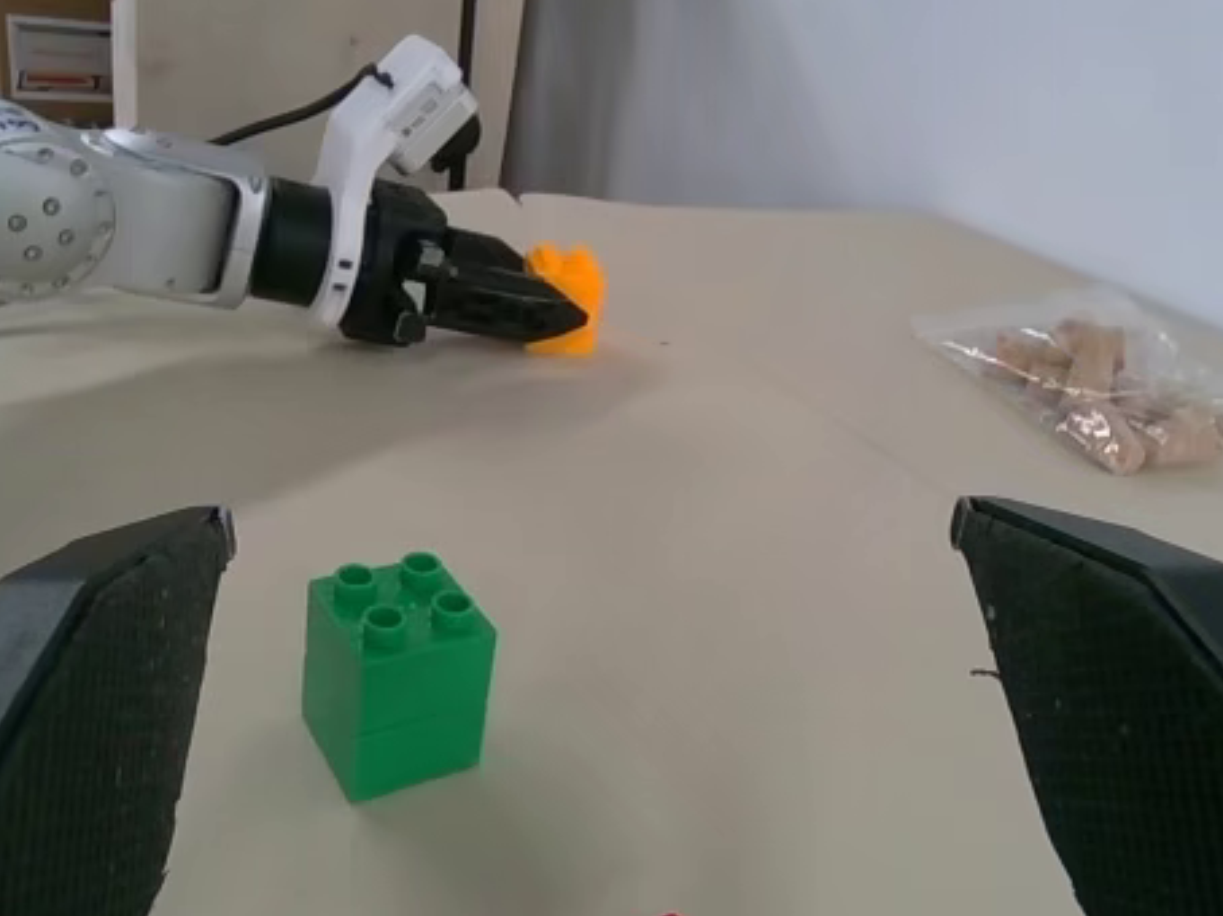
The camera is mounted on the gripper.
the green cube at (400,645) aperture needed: 4.2 centimetres.
